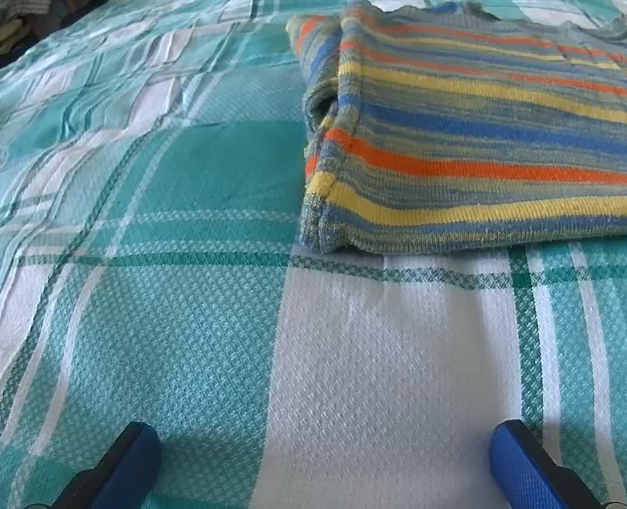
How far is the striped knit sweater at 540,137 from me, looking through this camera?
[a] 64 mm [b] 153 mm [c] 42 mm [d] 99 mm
b
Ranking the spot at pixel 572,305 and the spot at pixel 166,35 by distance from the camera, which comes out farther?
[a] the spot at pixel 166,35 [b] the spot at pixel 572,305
a
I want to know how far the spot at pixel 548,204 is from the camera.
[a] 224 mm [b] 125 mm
b
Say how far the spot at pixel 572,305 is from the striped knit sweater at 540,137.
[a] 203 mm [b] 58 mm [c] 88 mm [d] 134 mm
c
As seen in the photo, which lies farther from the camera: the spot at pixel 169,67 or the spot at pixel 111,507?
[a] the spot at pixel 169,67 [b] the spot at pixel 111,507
a
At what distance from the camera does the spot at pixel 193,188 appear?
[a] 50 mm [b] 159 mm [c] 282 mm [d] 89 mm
b
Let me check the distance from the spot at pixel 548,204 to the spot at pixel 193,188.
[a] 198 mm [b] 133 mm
b
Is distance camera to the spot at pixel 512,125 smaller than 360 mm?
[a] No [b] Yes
b
